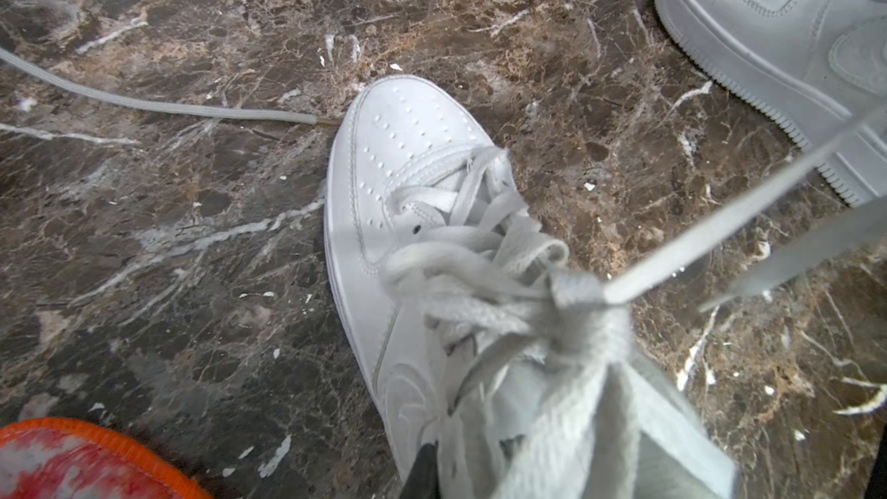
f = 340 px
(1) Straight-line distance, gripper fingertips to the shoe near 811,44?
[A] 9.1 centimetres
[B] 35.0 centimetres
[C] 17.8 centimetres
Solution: [B]
